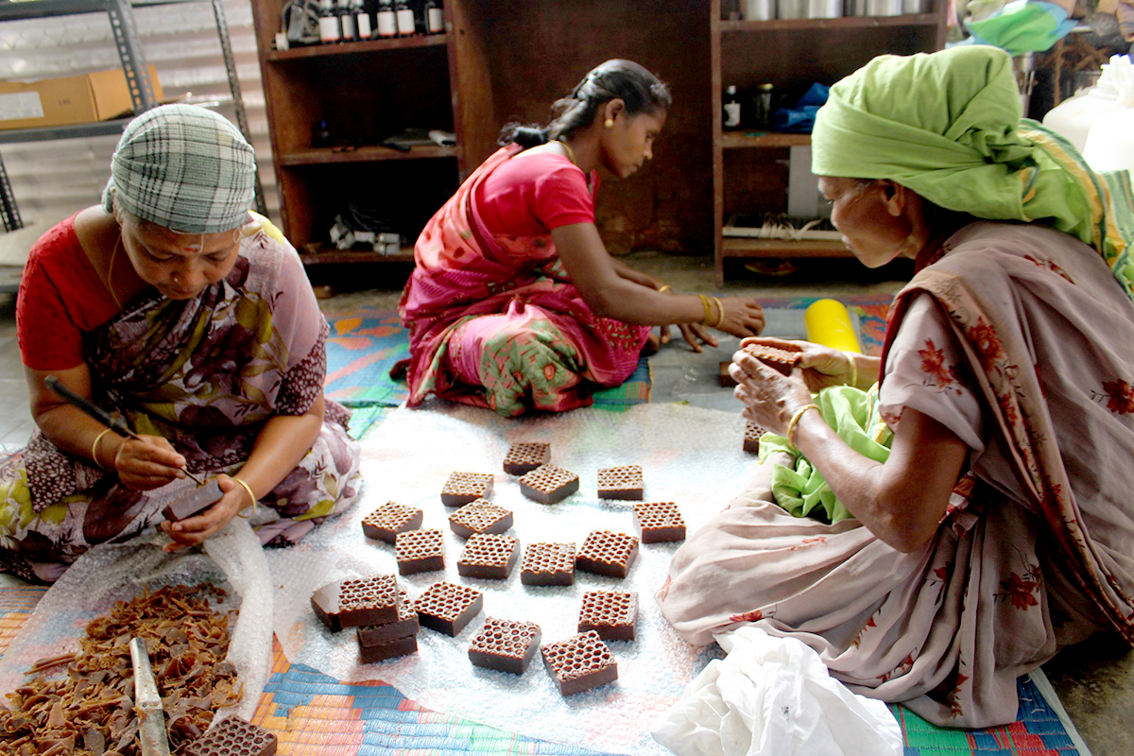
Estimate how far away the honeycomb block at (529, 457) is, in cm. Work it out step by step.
Endpoints: (504, 459), (550, 459)
Physical size: about 14.7 cm
Size in pixels = 550 - 504 = 46 px
Focal length: about 820 px
Depth = focal length * physical size / size in pixels = 820 * 14.7 / 46 = 262.0 cm
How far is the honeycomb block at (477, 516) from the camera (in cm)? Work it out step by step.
Endpoints: (449, 522), (513, 513)
Physical size: about 18.0 cm
Size in pixels = sqrt((513 - 449)^2 + (522 - 513)^2) = 65 px
Depth = focal length * physical size / size in pixels = 820 * 18.0 / 65 = 227.1 cm
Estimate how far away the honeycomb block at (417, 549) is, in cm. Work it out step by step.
Endpoints: (395, 552), (444, 552)
Physical size: about 12.8 cm
Size in pixels = 444 - 395 = 49 px
Depth = focal length * physical size / size in pixels = 820 * 12.8 / 49 = 214.2 cm
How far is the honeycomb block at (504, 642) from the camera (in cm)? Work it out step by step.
Endpoints: (472, 639), (536, 650)
Physical size: about 14.2 cm
Size in pixels = sqrt((536 - 472)^2 + (650 - 639)^2) = 65 px
Depth = focal length * physical size / size in pixels = 820 * 14.2 / 65 = 179.1 cm
